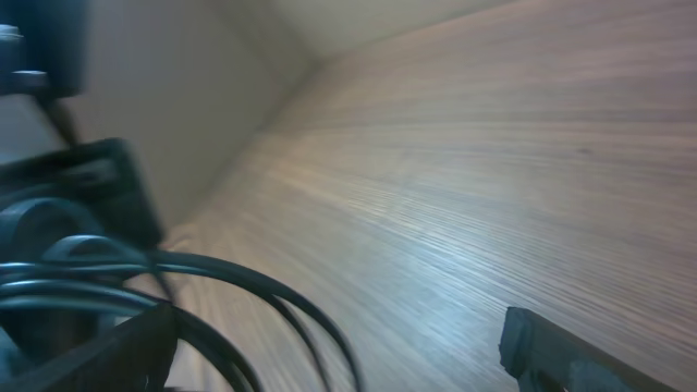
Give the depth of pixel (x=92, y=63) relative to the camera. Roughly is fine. 74 cm.
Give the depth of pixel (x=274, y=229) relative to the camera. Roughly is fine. 52 cm.
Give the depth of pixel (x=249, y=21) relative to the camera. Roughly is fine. 88 cm.
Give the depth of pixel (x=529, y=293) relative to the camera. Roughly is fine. 23 cm.
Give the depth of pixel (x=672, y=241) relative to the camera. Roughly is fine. 20 cm.
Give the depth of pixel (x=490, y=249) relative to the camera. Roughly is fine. 27 cm.
